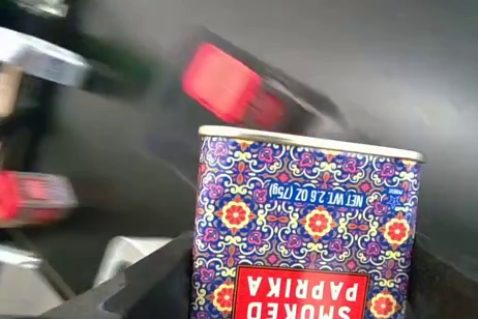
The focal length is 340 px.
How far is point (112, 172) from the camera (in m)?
0.50
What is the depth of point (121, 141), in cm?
49.4
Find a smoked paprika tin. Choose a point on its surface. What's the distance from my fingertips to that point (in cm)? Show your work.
Where the fingertips would meet: at (300, 245), depth: about 10.9 cm
Smoked paprika tin: at (302, 263), depth: about 8.9 cm
Forward = object depth - fingertip depth = 8.9 - 10.9 = -2.0 cm
Right of the fingertips: about -0.1 cm
Down from the fingertips: about 0.2 cm
Total distance = sqrt(forward^2 + right^2 + down^2) = sqrt((-2.0)^2 + (-0.1)^2 + 0.2^2) = 2.0 cm
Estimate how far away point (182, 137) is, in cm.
41.1
